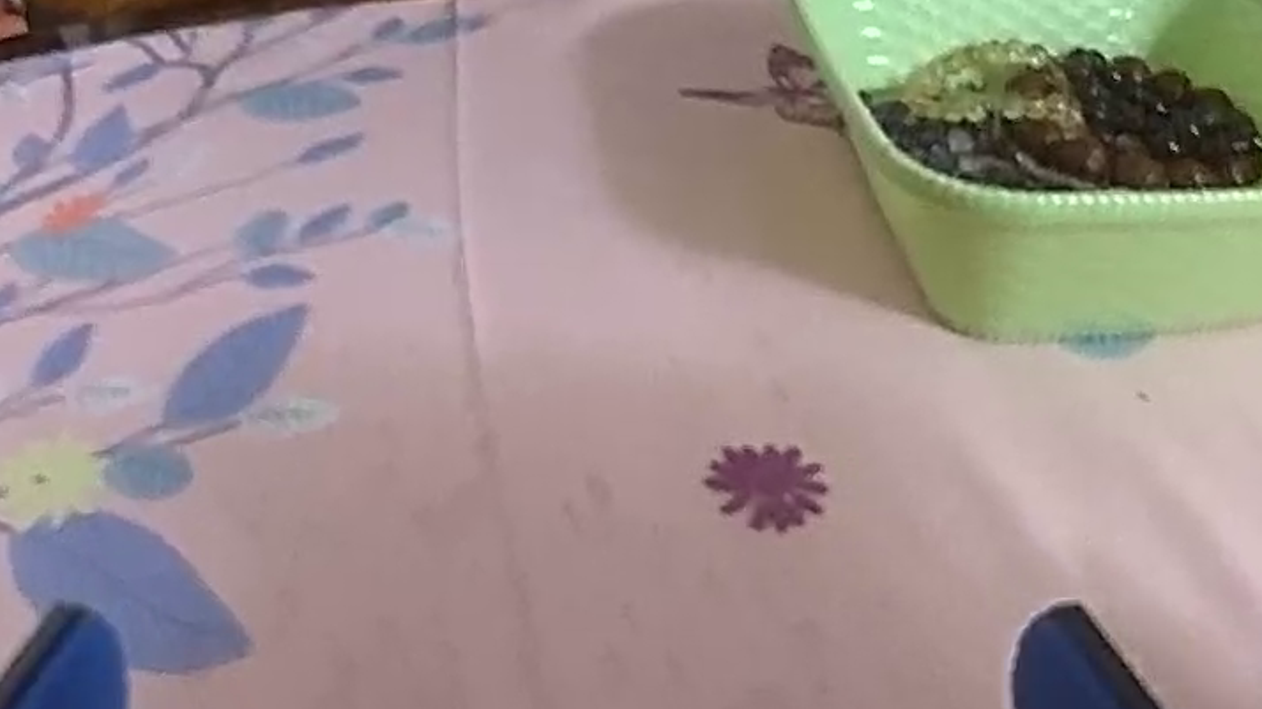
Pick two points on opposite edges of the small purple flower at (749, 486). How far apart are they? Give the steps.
Physical size ~ 2.7 cm
Edges: (702, 483), (827, 493)
Size in the image = sqrt((827 - 702)**2 + (493 - 483)**2) = 125 px
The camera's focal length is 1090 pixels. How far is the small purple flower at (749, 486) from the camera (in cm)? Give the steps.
Distance = focal length * physical size / size in the image = 1090 * 2.7 / 125 = 23.5 cm
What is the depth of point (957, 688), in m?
0.187
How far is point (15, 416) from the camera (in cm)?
26.9
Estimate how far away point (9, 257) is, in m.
0.334
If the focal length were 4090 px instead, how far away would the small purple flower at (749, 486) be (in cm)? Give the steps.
Distance = focal length * physical size / size in the image = 4090 * 2.7 / 125 = 88.3 cm
